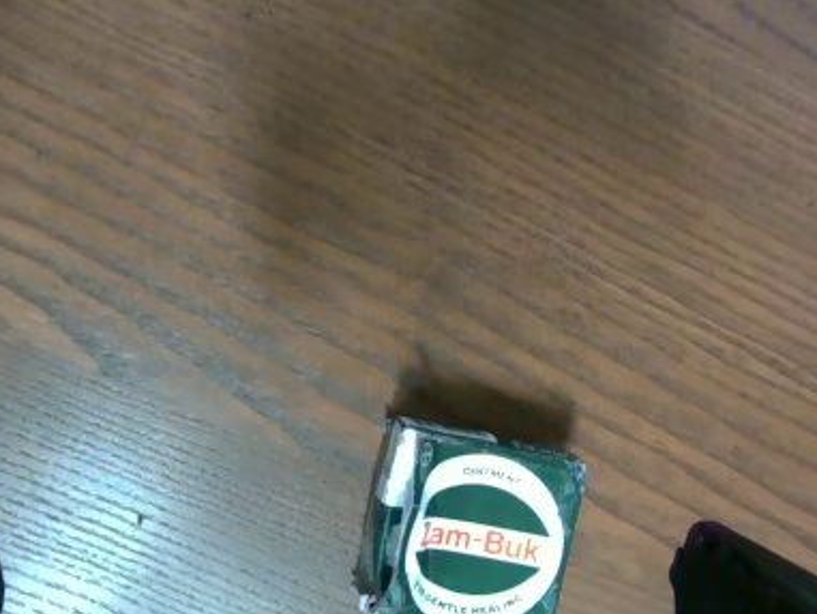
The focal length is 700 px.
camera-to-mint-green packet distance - 21.6 centimetres
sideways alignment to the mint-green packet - right by 4.4 centimetres
